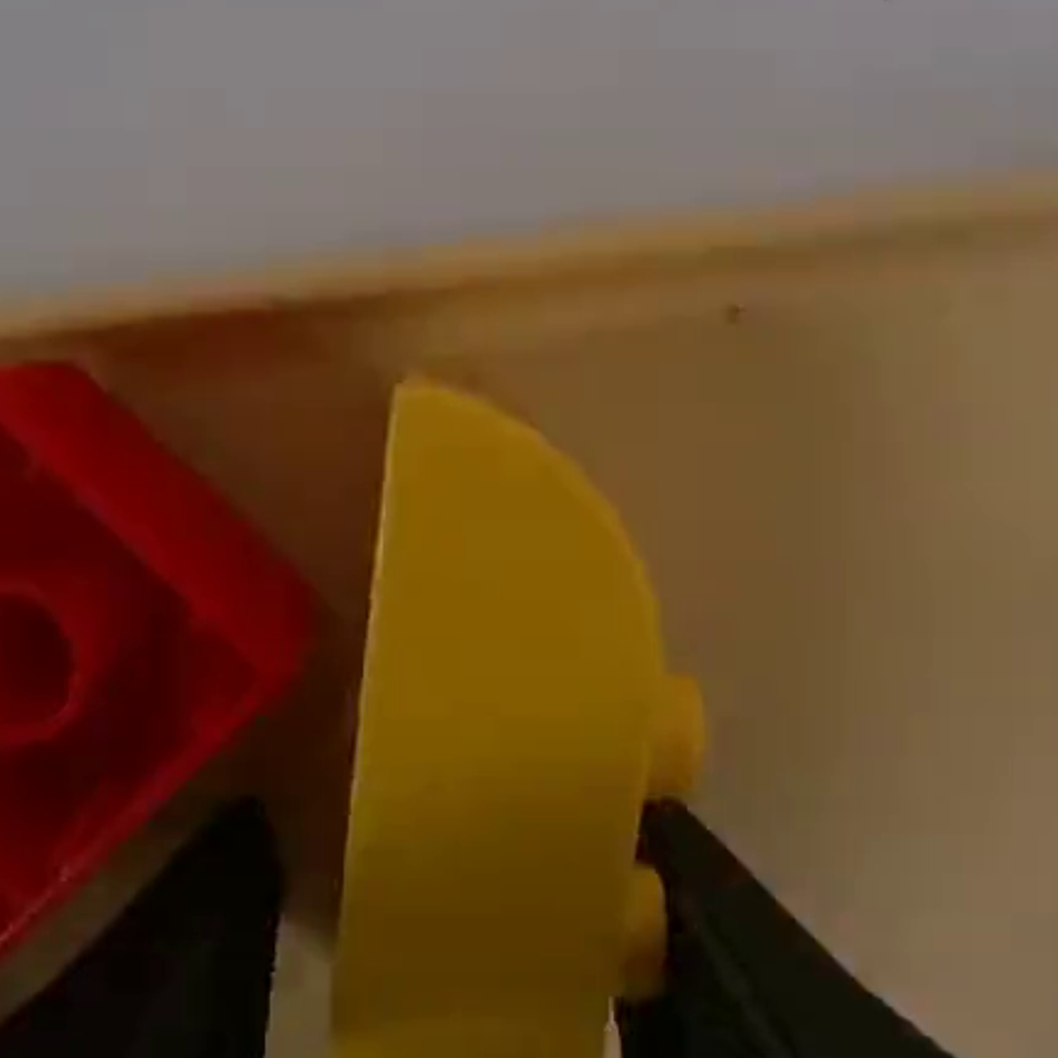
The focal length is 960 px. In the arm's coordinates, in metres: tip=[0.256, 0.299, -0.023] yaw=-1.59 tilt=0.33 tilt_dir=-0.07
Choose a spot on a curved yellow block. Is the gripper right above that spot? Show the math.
Curved yellow block: at (494, 754)
Spot straight below the gripper: (448, 838)
Offset right in the image ≈ 0.003 m
Offset up in the image ≈ 0.019 m
Image right, in the arm's axes = (cos(yaw), sin(yaw)) = (cos(-1.59), sin(-1.59)) = (-0.019, -1.000)
Image up, in the arm's axes = (-sin(yaw), cos(yaw)) = (1.000, -0.019)
Move = offset right × image right + offset up × image up = 0.003 × (-0.019, -1.000) + 0.019 × (1.000, -0.019) = (0.019, -0.003) m
Goal = tip + move = (0.256, 0.299) + (0.019, -0.003) = (0.275, 0.296) m
Length of the move = √(0.019² + (-0.003)²) = 0.019 m
Lined up (within 0.02 m)? 0.019 < 0.02, so yes
